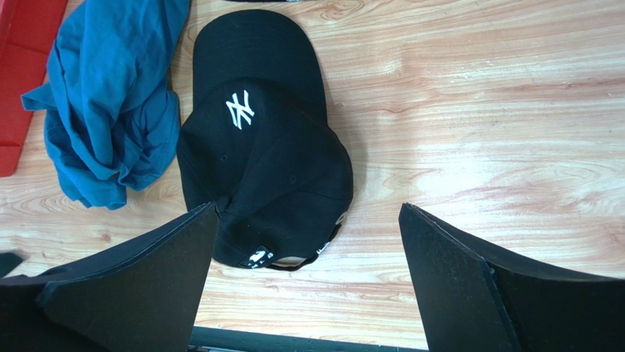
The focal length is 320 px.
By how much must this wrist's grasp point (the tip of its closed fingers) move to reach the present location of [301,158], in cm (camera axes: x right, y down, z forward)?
(-0.6, -3.0, 12.0)

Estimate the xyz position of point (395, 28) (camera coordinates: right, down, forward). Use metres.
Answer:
(0.087, -0.146, 0.316)

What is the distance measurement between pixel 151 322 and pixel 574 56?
0.364 meters

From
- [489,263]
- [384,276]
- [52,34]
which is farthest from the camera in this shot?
[52,34]

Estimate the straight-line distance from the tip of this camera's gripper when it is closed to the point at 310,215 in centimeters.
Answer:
14.9

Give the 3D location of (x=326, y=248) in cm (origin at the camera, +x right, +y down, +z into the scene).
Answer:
(1.9, 8.3, 35.1)

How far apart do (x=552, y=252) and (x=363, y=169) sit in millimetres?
189

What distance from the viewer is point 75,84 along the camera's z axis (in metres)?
0.332

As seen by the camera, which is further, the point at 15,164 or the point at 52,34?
the point at 15,164

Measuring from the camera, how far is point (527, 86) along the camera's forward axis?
0.286 metres

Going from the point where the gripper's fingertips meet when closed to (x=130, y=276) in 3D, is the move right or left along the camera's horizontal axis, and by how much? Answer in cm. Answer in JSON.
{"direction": "left", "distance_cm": 4.4}

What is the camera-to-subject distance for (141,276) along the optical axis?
0.275ft

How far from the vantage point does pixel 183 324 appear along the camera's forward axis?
0.111 meters

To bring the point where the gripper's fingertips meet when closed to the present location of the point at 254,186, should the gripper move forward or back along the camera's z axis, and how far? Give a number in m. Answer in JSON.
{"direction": "forward", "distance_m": 0.108}

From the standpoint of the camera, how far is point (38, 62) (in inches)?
17.29

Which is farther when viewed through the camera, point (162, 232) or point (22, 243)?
point (22, 243)

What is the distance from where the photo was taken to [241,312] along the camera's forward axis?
15.26 inches

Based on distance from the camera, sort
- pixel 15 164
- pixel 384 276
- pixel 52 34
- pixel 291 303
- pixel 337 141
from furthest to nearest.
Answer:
pixel 15 164 → pixel 52 34 → pixel 291 303 → pixel 384 276 → pixel 337 141

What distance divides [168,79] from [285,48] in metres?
0.168

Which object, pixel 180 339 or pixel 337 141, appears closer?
pixel 180 339

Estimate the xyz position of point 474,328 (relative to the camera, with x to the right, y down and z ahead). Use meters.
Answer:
(0.043, 0.040, 0.082)

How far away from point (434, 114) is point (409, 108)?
0.025 metres

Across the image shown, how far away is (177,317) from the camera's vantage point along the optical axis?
0.106 metres

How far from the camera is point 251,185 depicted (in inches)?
10.15

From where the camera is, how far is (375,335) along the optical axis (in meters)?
0.341

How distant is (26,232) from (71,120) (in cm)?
28.9

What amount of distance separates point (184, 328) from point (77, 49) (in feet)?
1.272
